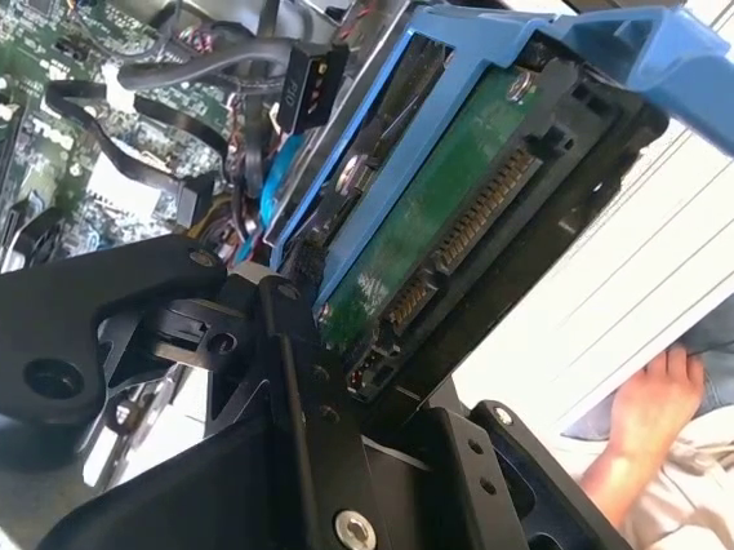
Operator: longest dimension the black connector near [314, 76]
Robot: It's 2.3 cm long.
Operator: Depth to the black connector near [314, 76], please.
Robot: I'd say 13.3 cm.
